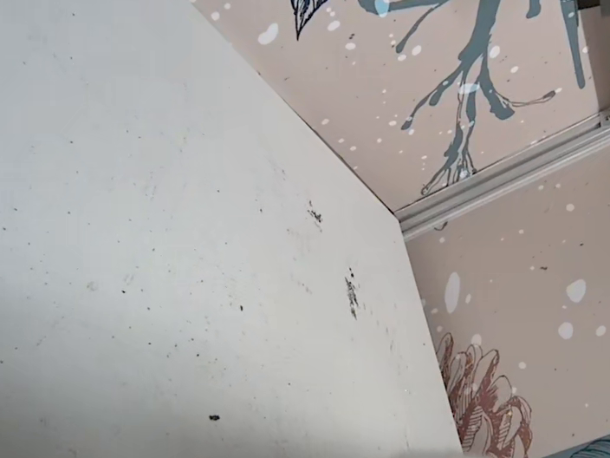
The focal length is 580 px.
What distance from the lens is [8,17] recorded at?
1.174 feet

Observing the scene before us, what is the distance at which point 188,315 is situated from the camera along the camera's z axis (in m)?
0.387

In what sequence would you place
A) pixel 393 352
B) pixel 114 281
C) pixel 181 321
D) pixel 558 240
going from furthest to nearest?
pixel 558 240, pixel 393 352, pixel 181 321, pixel 114 281

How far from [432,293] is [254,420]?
0.627 metres

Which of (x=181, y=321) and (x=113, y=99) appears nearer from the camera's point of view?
(x=181, y=321)

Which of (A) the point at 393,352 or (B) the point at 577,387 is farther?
(B) the point at 577,387

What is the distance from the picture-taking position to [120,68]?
435mm

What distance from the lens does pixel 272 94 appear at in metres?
0.679

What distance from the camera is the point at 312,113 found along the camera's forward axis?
0.789 metres

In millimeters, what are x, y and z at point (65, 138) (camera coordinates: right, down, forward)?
(-128, -46, 356)

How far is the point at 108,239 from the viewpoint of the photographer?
0.353 meters

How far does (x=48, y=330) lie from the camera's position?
0.962 ft

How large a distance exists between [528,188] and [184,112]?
0.657m

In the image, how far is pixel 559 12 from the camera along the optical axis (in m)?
0.722

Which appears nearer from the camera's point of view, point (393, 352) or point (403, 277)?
point (393, 352)

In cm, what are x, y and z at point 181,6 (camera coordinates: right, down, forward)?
(-10.4, -18.5, 56.2)

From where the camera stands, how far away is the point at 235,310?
1.421 feet

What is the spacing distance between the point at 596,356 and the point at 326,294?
1.532ft

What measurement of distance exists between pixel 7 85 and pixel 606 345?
78.1 centimetres

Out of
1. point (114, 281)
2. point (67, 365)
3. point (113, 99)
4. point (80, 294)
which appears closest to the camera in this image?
point (67, 365)

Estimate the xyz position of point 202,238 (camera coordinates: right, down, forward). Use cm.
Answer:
(-6.8, 0.7, 43.5)

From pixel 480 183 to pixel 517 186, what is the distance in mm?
64

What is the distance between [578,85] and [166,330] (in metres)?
0.733
